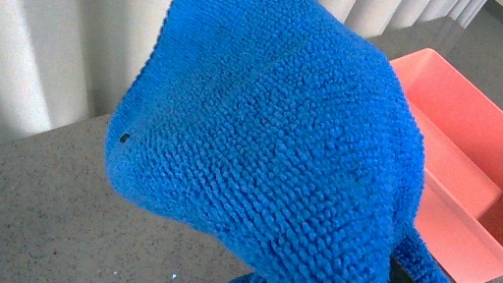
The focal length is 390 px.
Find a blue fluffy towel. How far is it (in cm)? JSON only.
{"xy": [264, 131], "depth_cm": 8.5}
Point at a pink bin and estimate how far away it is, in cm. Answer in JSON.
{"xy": [497, 197], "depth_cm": 61.0}
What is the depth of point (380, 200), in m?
0.075
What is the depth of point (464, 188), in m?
0.601
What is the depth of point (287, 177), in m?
0.075
